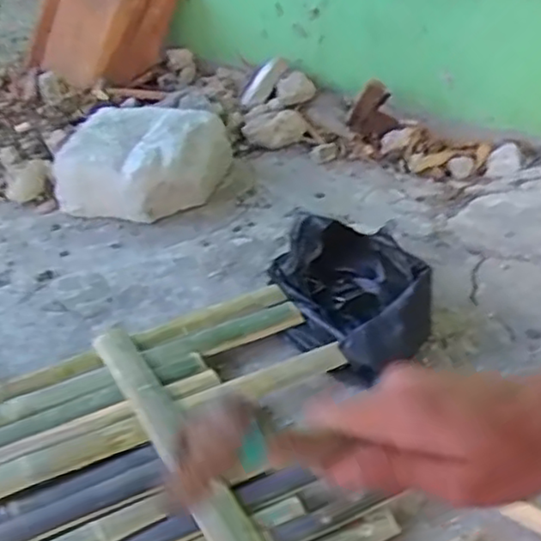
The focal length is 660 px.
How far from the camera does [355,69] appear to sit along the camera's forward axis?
3.786 ft

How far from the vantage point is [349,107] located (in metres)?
1.187

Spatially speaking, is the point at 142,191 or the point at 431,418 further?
the point at 142,191

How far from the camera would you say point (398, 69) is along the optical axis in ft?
3.575

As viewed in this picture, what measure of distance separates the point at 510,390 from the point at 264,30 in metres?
1.099

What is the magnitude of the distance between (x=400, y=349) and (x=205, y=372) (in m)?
0.199

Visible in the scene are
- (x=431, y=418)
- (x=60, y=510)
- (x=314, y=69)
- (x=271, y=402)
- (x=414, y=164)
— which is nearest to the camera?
(x=431, y=418)

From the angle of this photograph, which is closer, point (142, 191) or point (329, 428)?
point (329, 428)

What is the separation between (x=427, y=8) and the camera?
1018 millimetres

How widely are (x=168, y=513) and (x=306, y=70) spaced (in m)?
0.927

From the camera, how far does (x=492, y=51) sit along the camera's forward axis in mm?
992

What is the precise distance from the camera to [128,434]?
1.983ft

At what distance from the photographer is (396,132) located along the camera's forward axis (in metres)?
1.115

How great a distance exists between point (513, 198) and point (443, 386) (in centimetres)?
67.5

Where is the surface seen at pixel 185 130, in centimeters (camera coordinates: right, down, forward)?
(-13.4, -21.9, 102.8)

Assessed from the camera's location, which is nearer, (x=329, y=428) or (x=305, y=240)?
(x=329, y=428)

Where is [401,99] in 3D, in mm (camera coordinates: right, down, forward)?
(220, -288, 1113)

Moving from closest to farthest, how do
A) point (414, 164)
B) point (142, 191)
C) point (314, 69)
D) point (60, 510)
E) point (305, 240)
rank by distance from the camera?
1. point (60, 510)
2. point (305, 240)
3. point (142, 191)
4. point (414, 164)
5. point (314, 69)

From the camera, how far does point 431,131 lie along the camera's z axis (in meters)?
1.100

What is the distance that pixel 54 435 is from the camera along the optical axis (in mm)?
606

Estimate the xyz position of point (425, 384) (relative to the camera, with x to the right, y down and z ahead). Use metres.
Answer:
(0.080, 0.059, 0.341)

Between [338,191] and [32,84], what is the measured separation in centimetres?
83.6

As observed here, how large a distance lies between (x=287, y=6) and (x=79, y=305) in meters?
0.729
